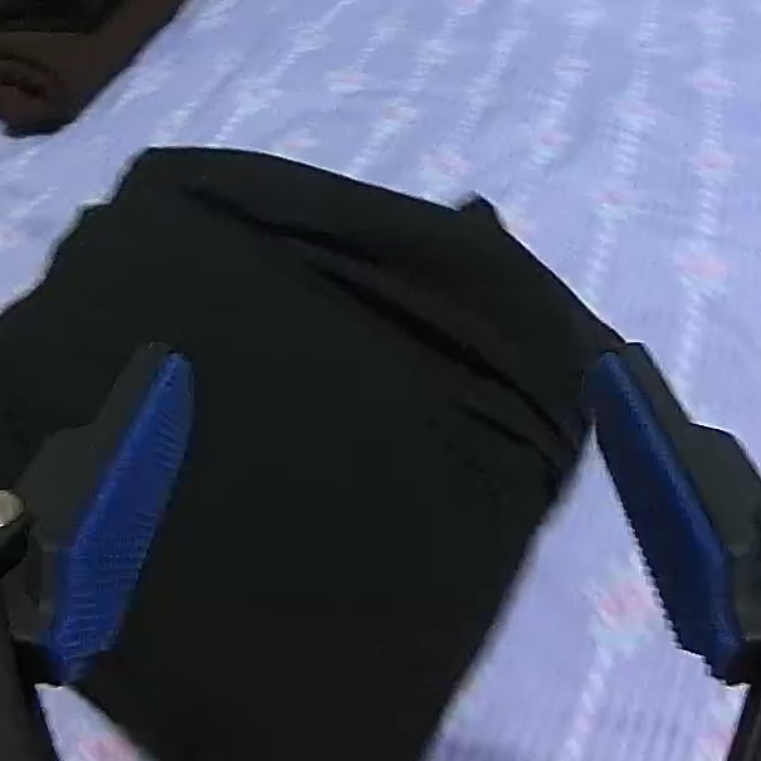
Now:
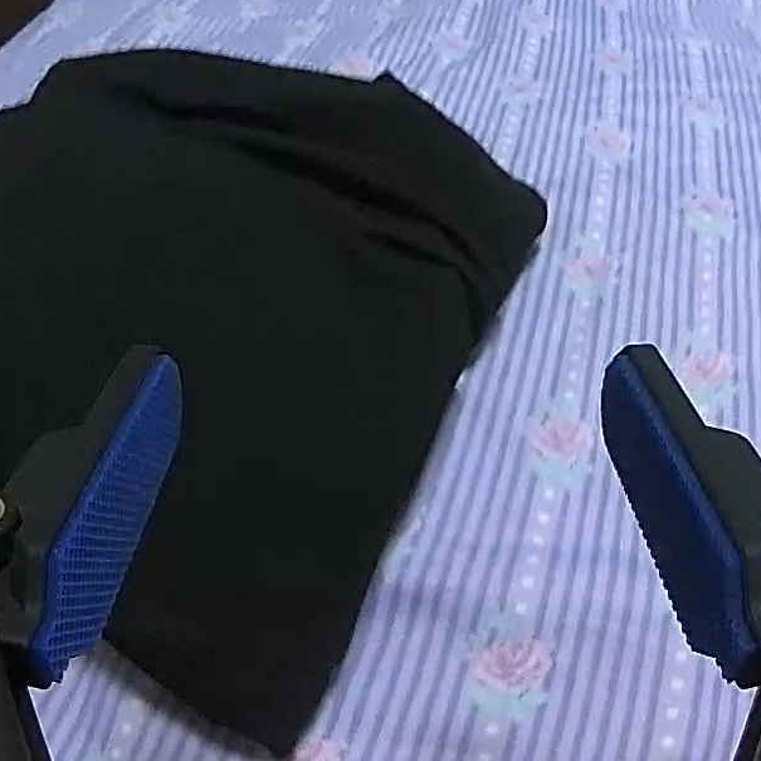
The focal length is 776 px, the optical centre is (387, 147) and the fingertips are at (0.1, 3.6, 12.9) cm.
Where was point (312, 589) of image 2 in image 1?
[377, 746]
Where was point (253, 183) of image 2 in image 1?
[341, 319]
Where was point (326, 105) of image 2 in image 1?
[414, 238]
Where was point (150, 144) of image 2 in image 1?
[236, 262]
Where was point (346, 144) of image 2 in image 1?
[433, 286]
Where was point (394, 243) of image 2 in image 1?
[477, 415]
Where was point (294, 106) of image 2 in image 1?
[382, 236]
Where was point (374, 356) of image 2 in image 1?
[450, 527]
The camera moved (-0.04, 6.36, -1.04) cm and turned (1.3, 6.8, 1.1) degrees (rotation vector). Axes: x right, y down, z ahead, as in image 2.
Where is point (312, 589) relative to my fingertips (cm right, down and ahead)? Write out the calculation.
Match in image 1: (377, 746)
Lens distortion: too large to triangulate
Depth by eye ≈ 18.4 cm
Right of the camera ≈ -2.0 cm
Down from the camera ≈ 11.9 cm
From the fingertips = (right, down, depth) − fingertips = (-2.0, 11.9, 18.4) − (0.1, 3.6, 12.9) = (-2.1, 8.3, 5.5) cm
Is that point where the fingertips would close? no
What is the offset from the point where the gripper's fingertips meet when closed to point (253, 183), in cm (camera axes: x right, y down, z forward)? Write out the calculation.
Match in image 1: (341, 319)
Lens distortion: small
With the camera's turn undone = (341, 319) rotated by (-1.3, -6.8, -1.1) degrees = (251, 342)
Shift in y = 342 − 183 = 159 px
Pixels from centre = 342 − 147 = 195 px
Depth = (focal length × move down − pixels from centre × move ahead) / shift = (776 × 6.36 − 195 × (-1.04)) / 159 = (4935.36 − (-202.8)) / 159 = 5138.16 / 159 = 32.3 cm
Right of the camera = (x − centre x) × depth / focal length = (253 − 387) × 32.3 / 776 = -5.6 cm
Down from the camera = (y − centre y) × depth / focal length = (183 − 147) × 32.3 / 776 = 1.5 cm
From the fingertips = (right, down, depth) − fingertips = (-5.6, 1.5, 32.3) − (0.1, 3.6, 12.9) = (-5.7, -2.1, 19.4) cm
Is that point where the fingertips would close? no
